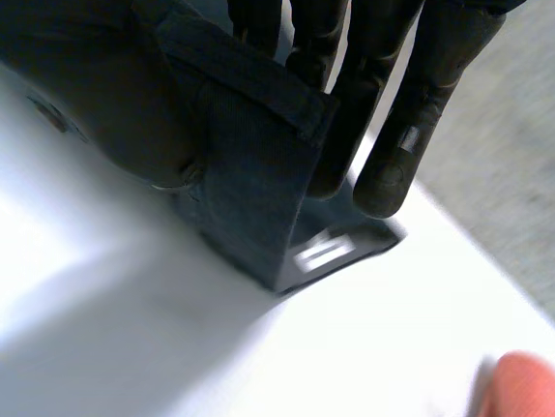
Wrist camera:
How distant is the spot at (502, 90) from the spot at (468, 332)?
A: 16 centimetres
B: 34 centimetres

B

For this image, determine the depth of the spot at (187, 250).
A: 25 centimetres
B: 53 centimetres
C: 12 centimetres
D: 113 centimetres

A

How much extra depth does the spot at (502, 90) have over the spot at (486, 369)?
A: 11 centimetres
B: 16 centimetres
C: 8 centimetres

B

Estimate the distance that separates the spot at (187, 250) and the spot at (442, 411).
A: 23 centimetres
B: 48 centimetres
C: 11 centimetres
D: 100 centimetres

A

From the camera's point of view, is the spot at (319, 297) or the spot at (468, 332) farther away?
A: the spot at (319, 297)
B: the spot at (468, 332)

B

